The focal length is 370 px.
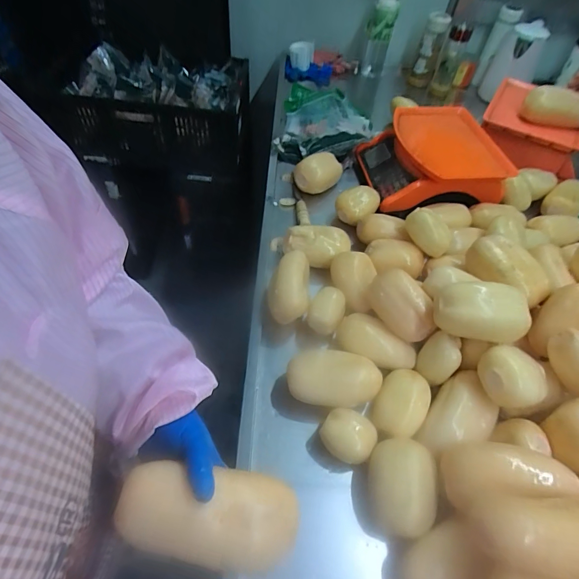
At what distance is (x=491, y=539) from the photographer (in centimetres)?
35.9

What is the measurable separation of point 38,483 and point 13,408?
0.169 feet

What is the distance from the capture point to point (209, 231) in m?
1.374

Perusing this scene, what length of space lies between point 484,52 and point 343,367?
1239 millimetres

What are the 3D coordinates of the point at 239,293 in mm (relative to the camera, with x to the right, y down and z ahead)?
(-201, 15, 1484)

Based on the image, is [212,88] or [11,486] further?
[212,88]

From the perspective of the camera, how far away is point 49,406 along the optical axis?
0.761 ft

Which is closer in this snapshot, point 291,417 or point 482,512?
point 482,512

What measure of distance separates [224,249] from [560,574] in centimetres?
126.3

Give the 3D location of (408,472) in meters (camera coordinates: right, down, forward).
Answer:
(0.142, 0.219, 0.446)

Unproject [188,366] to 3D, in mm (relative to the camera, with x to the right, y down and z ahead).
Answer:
(-108, 83, 399)

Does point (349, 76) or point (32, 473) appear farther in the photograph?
point (349, 76)

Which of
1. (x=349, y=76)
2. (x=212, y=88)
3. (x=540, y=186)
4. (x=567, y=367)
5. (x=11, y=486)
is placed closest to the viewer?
(x=11, y=486)

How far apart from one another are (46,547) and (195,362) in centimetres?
20.1

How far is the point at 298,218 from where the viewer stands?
2.701ft

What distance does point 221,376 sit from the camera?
1431mm

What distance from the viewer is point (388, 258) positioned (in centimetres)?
69.5

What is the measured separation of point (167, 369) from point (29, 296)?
182 mm

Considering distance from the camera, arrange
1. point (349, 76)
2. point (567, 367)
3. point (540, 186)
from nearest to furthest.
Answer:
point (567, 367), point (540, 186), point (349, 76)

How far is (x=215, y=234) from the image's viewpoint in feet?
4.564

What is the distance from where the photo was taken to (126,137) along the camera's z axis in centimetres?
111.6

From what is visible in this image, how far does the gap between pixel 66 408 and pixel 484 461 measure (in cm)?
43.7

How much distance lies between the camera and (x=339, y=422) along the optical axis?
1.644 ft
